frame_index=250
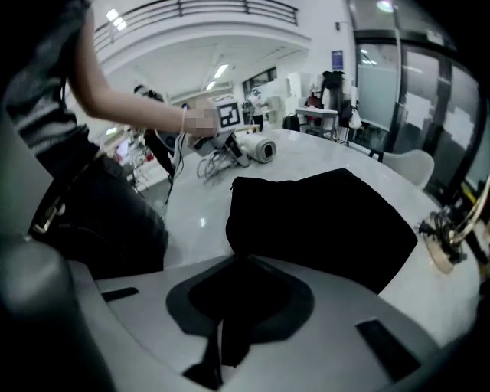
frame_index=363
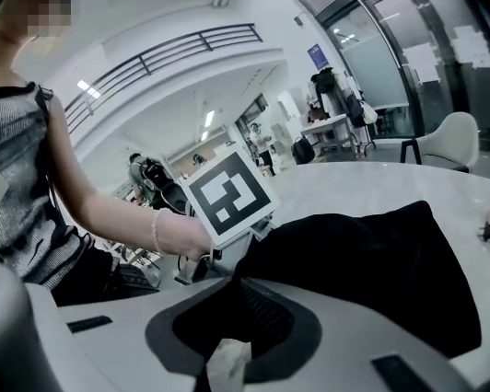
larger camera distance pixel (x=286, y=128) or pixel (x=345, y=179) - Pixel (x=286, y=128)
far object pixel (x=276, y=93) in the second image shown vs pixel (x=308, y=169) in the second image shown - Pixel (x=276, y=93) in the second image shown
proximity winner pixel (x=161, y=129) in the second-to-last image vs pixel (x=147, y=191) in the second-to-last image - Pixel (x=161, y=129) in the second-to-last image
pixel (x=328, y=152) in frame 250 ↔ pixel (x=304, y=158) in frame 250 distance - 117 millimeters
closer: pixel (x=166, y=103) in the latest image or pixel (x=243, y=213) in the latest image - Pixel (x=243, y=213) in the latest image
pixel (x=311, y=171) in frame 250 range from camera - 276 millimeters
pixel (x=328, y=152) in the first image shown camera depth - 344 millimeters
